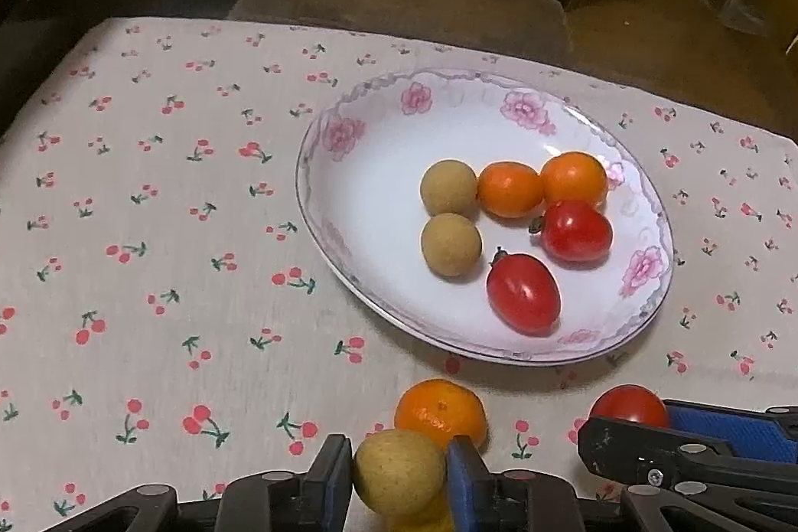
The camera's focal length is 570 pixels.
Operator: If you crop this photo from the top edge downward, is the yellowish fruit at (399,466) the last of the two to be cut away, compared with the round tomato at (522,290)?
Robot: yes
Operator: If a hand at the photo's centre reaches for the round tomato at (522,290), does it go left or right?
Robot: right
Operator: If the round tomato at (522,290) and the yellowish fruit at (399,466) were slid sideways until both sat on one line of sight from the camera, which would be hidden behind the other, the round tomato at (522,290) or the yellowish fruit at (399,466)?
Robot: the round tomato
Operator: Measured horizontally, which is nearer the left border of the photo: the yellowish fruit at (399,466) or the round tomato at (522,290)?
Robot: the yellowish fruit
